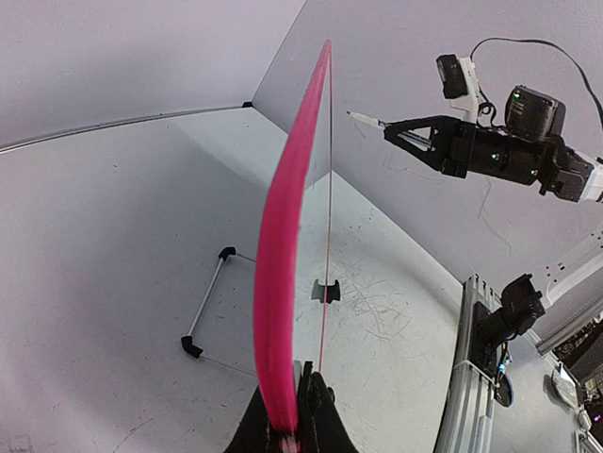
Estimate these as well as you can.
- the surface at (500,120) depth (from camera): 22.1 in
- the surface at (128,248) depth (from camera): 13.6 in
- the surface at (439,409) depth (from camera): 15.1 in
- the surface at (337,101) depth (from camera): 29.0 in
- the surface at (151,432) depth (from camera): 8.6 in
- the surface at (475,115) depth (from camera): 12.7 in
